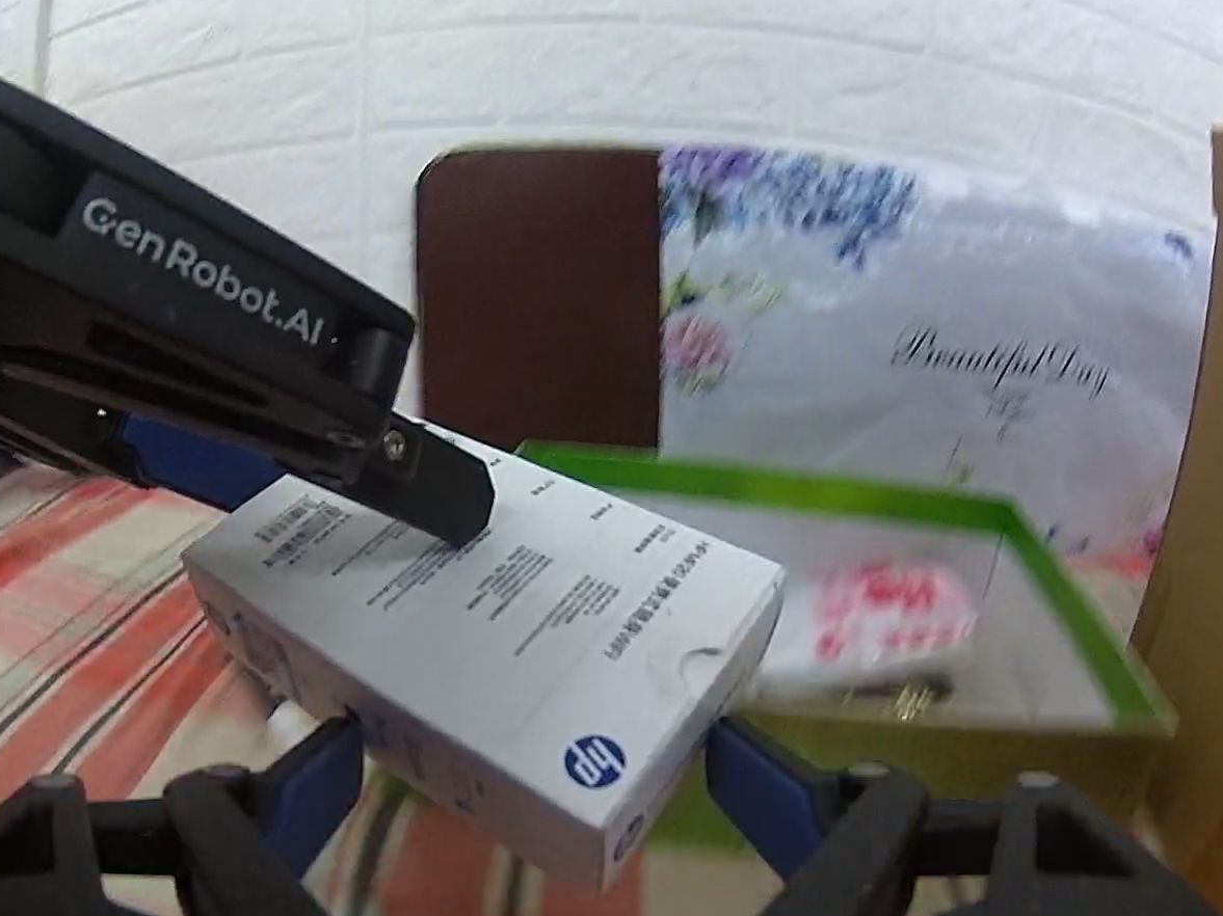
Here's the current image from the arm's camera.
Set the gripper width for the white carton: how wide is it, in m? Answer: 0.067 m
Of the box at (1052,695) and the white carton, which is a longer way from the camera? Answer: the box
